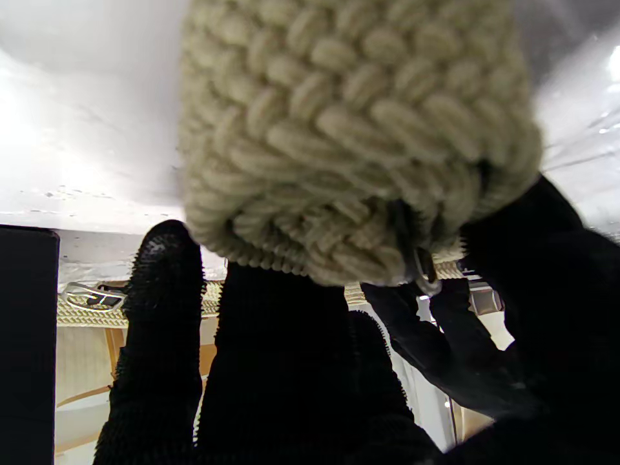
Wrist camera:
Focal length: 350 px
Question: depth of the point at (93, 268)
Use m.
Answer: Close to 0.218 metres.

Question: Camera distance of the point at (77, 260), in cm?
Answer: Roughly 19.3 centimetres.

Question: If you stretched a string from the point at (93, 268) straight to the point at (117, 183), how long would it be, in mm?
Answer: 140 millimetres

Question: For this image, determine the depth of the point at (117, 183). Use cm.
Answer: It's roughly 10.6 centimetres from the lens.

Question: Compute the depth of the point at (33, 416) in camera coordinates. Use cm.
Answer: It's 12.2 centimetres away.

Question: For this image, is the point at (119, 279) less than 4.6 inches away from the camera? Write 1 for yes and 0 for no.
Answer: 0

